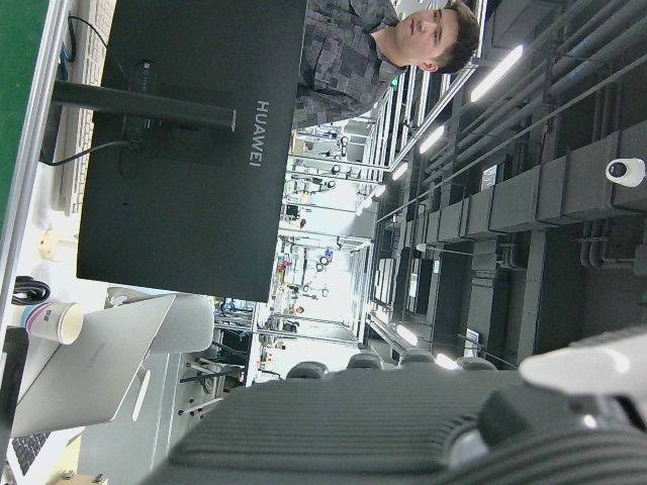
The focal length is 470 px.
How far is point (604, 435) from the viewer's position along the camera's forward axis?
6.8 centimetres

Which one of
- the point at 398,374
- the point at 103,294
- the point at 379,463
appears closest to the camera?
the point at 379,463

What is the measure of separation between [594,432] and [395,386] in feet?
0.141

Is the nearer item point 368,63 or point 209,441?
point 209,441

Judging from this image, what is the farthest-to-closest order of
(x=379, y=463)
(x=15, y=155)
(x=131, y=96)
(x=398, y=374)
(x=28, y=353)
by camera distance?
1. (x=28, y=353)
2. (x=131, y=96)
3. (x=15, y=155)
4. (x=398, y=374)
5. (x=379, y=463)

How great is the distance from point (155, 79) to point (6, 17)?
0.463 metres

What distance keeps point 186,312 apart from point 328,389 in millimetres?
1347

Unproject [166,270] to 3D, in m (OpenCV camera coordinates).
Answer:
(-0.253, 0.039, 0.748)

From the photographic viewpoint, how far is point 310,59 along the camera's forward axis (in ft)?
4.423

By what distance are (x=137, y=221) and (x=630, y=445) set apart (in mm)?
759

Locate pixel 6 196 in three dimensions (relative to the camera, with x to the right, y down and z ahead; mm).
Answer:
(-232, -36, 341)

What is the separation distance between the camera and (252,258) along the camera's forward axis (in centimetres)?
74.3

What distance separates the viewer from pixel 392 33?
135.2 cm

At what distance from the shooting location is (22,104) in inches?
12.25

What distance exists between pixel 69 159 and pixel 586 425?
32.77 inches

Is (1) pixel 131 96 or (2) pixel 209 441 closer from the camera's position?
(2) pixel 209 441

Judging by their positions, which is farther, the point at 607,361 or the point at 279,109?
the point at 279,109

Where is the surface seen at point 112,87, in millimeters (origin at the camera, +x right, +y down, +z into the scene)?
(-335, -251, 739)

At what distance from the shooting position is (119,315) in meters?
0.931

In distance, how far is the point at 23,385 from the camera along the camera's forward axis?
2.639 feet

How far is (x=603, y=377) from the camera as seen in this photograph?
83 millimetres

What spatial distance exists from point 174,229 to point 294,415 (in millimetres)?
690

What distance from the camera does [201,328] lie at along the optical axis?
1418mm
